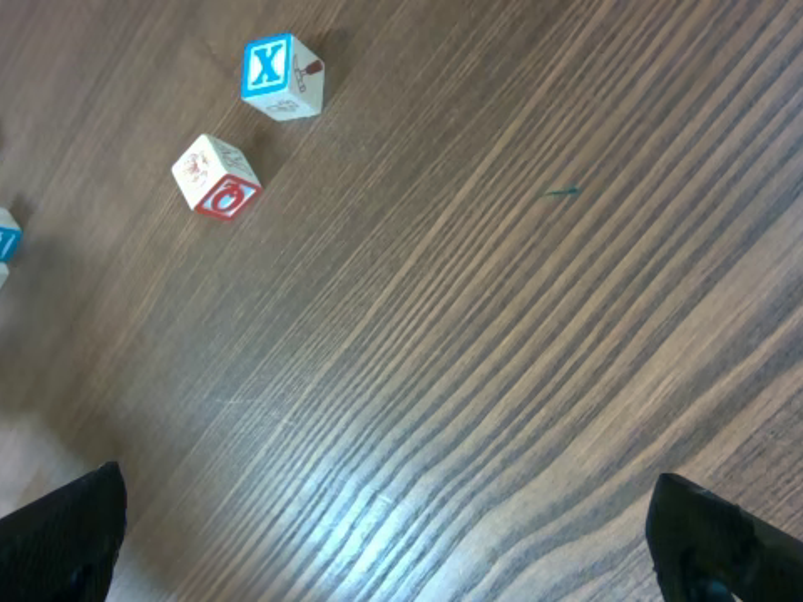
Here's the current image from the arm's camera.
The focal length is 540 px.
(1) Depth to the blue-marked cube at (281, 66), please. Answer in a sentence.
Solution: The blue-marked cube at (281, 66) lies at roughly 26.1 cm from the camera.
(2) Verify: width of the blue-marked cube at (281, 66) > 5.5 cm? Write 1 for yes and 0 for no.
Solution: 0
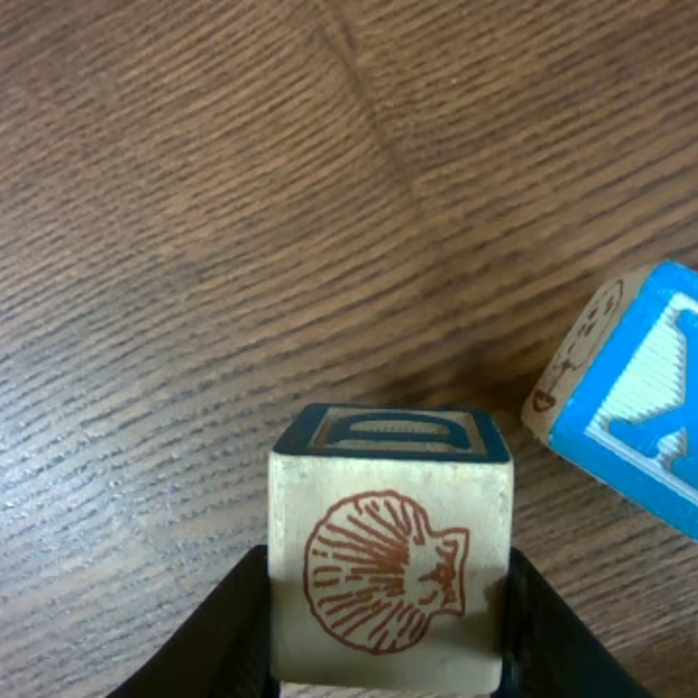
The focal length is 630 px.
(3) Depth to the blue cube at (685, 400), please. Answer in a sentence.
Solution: The blue cube at (685, 400) lies at roughly 8.2 cm from the camera.
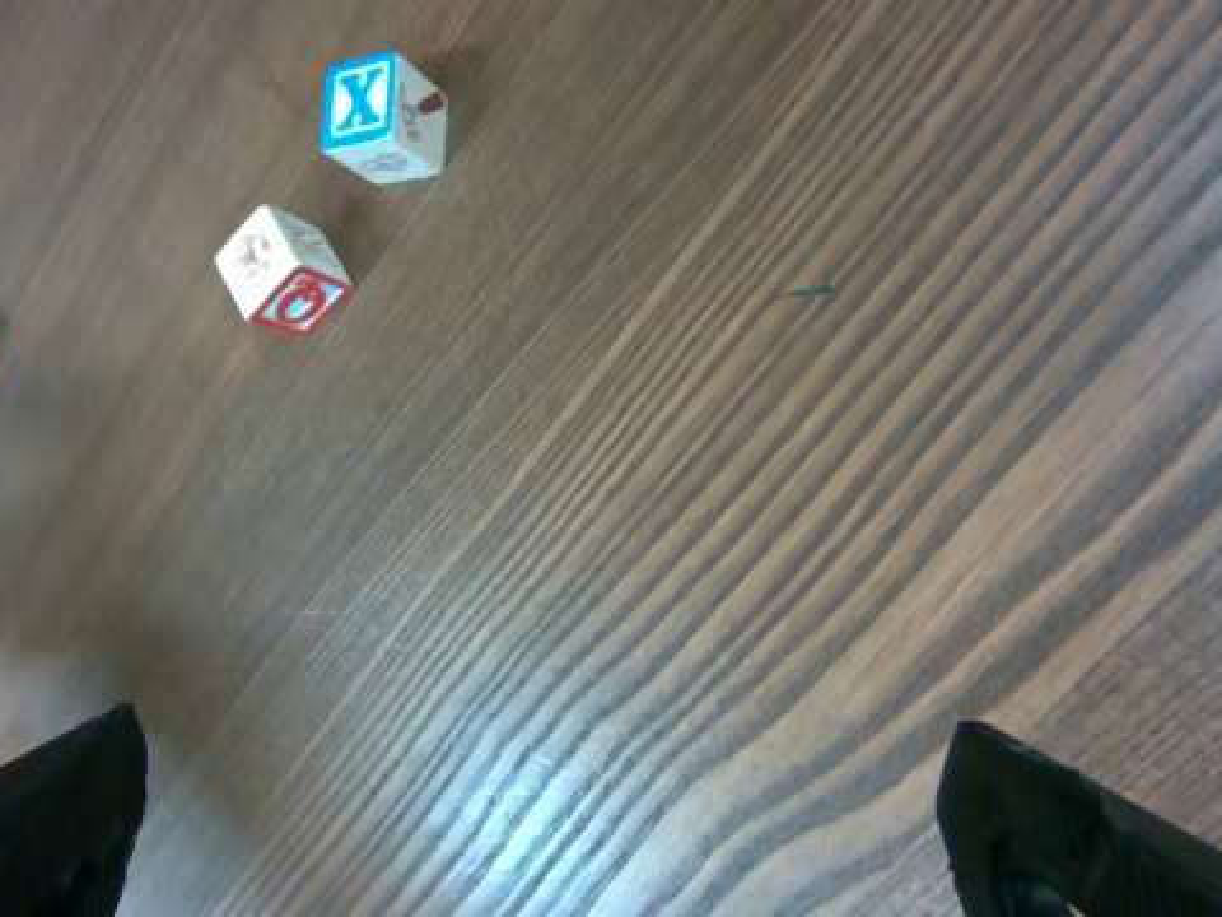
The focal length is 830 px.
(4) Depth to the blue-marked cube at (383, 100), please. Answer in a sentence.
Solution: The blue-marked cube at (383, 100) lies at roughly 26.1 cm from the camera.
